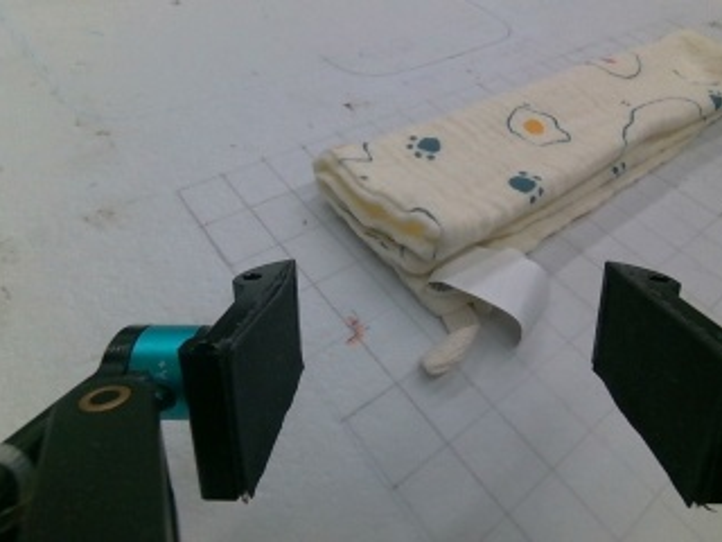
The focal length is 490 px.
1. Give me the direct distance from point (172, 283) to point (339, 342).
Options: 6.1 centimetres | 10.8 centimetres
6.1 centimetres
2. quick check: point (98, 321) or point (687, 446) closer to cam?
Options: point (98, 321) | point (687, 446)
point (687, 446)
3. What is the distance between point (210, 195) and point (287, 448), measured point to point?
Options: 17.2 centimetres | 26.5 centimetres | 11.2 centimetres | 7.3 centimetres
11.2 centimetres
